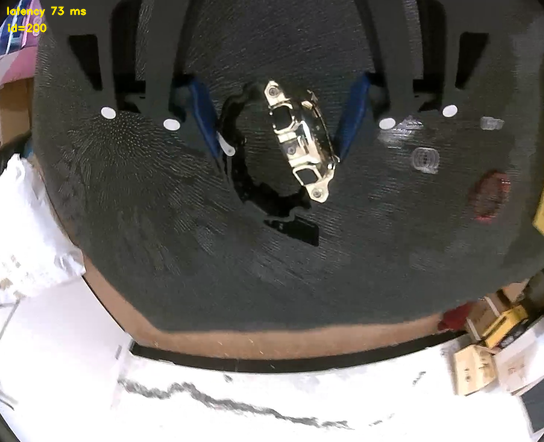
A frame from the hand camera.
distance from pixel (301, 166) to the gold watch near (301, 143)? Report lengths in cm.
1.0 cm

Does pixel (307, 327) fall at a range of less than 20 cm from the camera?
No

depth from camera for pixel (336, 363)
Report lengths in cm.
116.5 cm

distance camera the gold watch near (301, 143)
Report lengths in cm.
8.5 cm

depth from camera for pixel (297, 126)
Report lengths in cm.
8.2 cm

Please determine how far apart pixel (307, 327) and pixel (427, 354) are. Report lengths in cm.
151.3 cm

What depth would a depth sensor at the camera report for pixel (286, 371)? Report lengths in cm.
115.7 cm

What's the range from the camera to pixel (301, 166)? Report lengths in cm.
9.1 cm

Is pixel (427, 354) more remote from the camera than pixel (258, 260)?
Yes

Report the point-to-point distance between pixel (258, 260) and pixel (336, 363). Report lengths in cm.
135.0 cm

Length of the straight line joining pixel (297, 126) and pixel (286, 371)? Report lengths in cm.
144.1 cm

